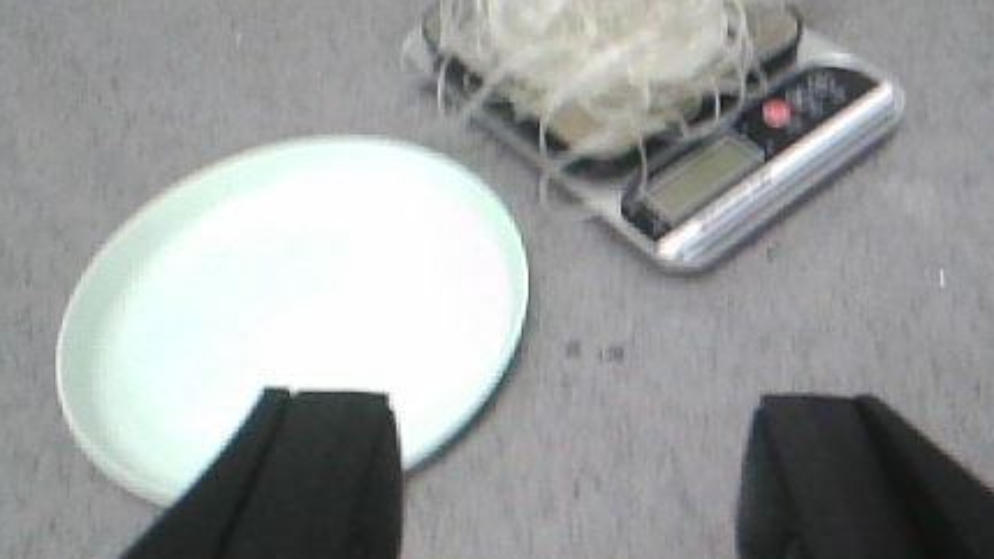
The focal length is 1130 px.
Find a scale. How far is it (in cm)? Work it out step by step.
Pixel: (703, 186)
Edge pixels: (570, 191), (899, 86)
Apparent size = sqrt((899 - 570)^2 + (191 - 86)^2) = 345 px
Real size: about 15.5 cm
Depth = focal length * real size / apparent size = 1130 * 15.5 / 345 = 50.8 cm
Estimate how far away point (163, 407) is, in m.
0.435
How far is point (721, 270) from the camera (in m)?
0.468
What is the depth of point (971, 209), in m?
0.480
